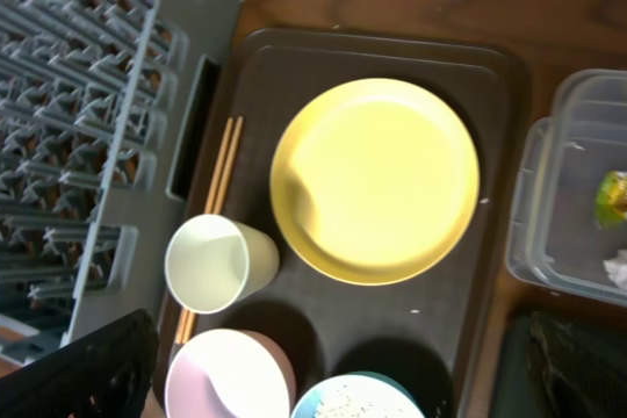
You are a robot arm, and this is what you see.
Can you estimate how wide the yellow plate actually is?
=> Approx. 18.5 centimeters
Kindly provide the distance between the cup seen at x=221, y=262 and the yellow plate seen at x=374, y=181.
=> Approx. 16.2 centimeters
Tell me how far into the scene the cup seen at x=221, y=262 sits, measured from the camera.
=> Approx. 35.4 centimeters
